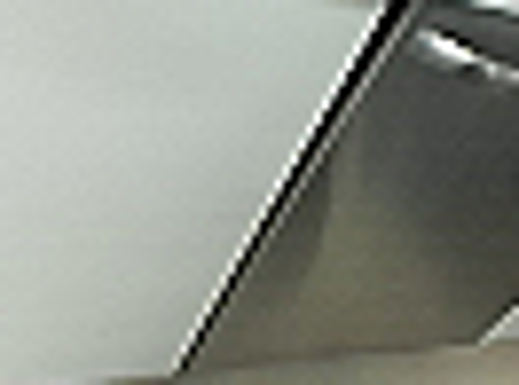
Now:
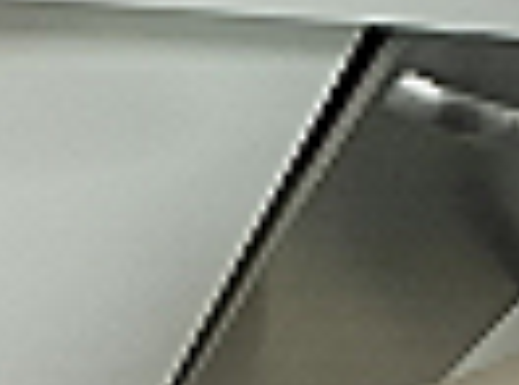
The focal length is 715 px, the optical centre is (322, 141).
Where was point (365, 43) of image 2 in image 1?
[395, 2]
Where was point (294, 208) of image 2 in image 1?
[340, 125]
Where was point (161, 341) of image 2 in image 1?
[235, 220]
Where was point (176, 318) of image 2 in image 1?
[248, 202]
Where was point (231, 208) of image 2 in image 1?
[293, 116]
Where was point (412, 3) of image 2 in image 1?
out of view
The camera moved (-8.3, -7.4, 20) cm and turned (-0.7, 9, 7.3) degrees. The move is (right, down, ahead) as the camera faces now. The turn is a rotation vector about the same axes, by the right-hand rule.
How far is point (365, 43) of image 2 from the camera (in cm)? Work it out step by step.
Same point in image 1: (395, 2)
Lens distortion: small
With the camera's turn undone = (395, 2) rotated by (0.7, -9, -7.3) degrees = (264, -8)
Disparity in x = 264 - 365 = -101 px
Pixels from centre = 264 - 322 = -58 px
Depth = (focal length × move right - pixels from centre × move ahead) / disparity = (715 × (-8.3) - (-58) × 20) / (-101) = (-5934.5 - (-1160)) / (-101) = -4774.5 / (-101) = 47.3 cm
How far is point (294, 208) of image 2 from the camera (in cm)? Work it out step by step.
Same point in image 1: (340, 125)
Lens distortion: small
With the camera's turn undone = (340, 125) rotated by (0.7, -9, -7.3) degrees = (225, 121)
Disparity in y = 121 - 208 = -87 px
Pixels from centre = 121 - 141 = -20 px
Depth = (focal length × move down - pixels from centre × move ahead) / disparity = (715 × (-7.4) - (-20) × 20) / (-87) = (-5291 - (-400)) / (-87) = -4891 / (-87) = 56.2 cm
